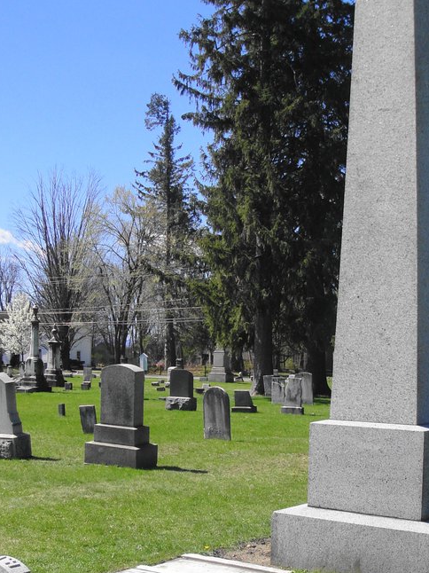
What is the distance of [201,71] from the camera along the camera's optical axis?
31310mm

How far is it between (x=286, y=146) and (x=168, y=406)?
12.3 meters

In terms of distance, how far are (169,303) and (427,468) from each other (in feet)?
158

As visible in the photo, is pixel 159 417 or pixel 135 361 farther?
pixel 135 361

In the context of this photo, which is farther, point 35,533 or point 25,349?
point 25,349

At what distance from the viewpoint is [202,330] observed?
5298 cm

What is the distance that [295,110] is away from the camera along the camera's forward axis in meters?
29.7

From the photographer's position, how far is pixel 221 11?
31000 millimetres

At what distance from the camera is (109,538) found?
7.53 m

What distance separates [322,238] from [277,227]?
69.3 inches

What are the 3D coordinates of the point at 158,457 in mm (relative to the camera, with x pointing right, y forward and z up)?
(-967, 13560, -2932)

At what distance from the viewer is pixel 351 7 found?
31290 mm

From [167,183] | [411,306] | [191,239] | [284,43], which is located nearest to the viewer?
[411,306]

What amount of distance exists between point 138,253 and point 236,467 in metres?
42.4

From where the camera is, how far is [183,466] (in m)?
12.8

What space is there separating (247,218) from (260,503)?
20592 mm

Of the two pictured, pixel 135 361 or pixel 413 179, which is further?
pixel 135 361

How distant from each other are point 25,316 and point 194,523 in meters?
54.0

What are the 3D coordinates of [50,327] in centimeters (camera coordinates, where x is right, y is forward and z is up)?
(-1162, 5641, -294)

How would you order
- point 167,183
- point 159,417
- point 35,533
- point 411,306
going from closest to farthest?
1. point 411,306
2. point 35,533
3. point 159,417
4. point 167,183

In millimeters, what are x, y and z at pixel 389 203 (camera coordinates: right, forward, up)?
(1380, 6393, 649)

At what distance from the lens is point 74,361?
194ft

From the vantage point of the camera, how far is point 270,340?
103 feet
